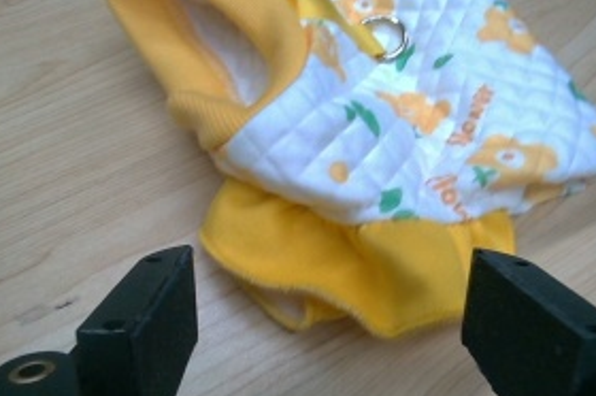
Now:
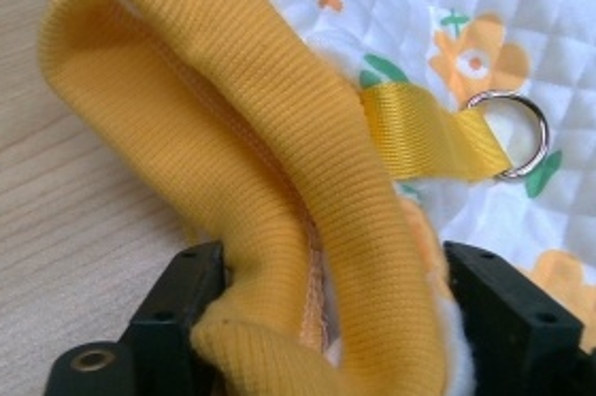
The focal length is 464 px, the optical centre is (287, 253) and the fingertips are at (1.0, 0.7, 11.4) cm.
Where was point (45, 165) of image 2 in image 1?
[109, 74]
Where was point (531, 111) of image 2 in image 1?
[398, 28]
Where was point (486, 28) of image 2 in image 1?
out of view
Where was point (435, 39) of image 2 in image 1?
out of view
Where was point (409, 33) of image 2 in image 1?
out of view
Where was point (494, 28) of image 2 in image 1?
out of view
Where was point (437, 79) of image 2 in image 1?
[342, 11]
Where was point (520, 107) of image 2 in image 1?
[393, 26]
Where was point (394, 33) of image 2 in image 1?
out of view
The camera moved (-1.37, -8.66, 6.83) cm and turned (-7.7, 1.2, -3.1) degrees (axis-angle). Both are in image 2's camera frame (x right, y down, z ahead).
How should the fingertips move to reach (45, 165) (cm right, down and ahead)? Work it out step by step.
In image 1: (109, 74)
Lens distortion: small
With the camera's turn undone = (109, 74) rotated by (7.7, -1.2, 3.1) degrees = (98, -15)
Parallax in y = -15 − 165 = -180 px
Pixels from centre = -15 − 253 = -268 px
Depth = (focal length × move down − pixels from centre × move ahead) / parallax = (464 × (-8.66) − (-268) × 6.83) / (-180) = (-4018.24 − (-1830.44)) / (-180) = -2187.8 / (-180) = 12.2 cm
Right of the camera = (x − centre x) × depth / focal length = (45 − 287) × 12.2 / 464 = -6.4 cm
Down from the camera = (y − centre y) × depth / focal length = (165 − 253) × 12.2 / 464 = -2.3 cm
Offset = (right, down, depth) − fingertips = (-6.4, -2.3, 12.2) − (1.0, 0.7, 11.4) = (-7.4, -3.0, 0.8) cm
Between the fingers? no
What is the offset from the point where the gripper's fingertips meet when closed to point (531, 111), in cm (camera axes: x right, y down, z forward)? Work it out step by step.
In image 1: (398, 28)
Lens distortion: small
With the camera's turn undone = (398, 28) rotated by (7.7, -1.2, 3.1) degrees = (411, -47)
Parallax in y = -47 − 111 = -158 px
Pixels from centre = -47 − 253 = -300 px
Depth = (focal length × move down − pixels from centre × move ahead) / parallax = (464 × (-8.66) − (-300) × 6.83) / (-158) = (-4018.24 − (-2049)) / (-158) = -1969.24 / (-158) = 12.5 cm
Right of the camera = (x − centre x) × depth / focal length = (531 − 287) × 12.5 / 464 = 6.6 cm
Down from the camera = (y − centre y) × depth / focal length = (111 − 253) × 12.5 / 464 = -3.8 cm
Offset = (right, down, depth) − fingertips = (6.6, -3.8, 12.5) − (1.0, 0.7, 11.4) = (5.6, -4.5, 1.1) cm
Between the fingers? no
